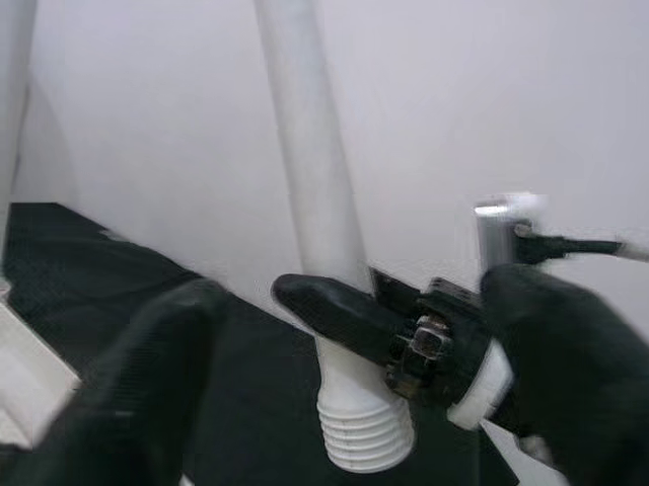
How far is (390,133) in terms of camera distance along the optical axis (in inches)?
22.74

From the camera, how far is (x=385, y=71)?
22.38 inches

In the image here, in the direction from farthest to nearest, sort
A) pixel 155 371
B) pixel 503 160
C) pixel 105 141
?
pixel 105 141 > pixel 503 160 > pixel 155 371

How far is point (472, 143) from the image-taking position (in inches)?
20.73

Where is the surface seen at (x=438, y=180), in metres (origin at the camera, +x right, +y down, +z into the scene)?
(0.148, -0.083, 0.554)

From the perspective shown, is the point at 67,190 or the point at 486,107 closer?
the point at 486,107

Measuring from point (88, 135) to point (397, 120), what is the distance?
0.660 m

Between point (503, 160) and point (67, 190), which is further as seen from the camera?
point (67, 190)

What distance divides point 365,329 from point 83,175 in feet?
2.932

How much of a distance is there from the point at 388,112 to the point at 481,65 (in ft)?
0.425

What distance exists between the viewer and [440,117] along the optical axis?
54.4cm

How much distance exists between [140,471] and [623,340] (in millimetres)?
81

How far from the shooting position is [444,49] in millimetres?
532

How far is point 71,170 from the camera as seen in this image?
34.41 inches

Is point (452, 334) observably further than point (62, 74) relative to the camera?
No

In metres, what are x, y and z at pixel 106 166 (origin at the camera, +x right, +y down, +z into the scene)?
(-0.456, -0.156, 0.848)

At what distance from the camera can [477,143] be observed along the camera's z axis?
523mm

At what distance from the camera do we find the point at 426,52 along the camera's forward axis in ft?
1.780

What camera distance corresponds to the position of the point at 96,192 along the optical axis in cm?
86.0

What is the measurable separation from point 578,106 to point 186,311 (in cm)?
52.9

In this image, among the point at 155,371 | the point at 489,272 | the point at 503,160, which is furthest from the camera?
the point at 503,160

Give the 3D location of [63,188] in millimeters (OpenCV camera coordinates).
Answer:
(-569, -115, 883)

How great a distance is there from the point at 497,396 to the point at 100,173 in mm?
903
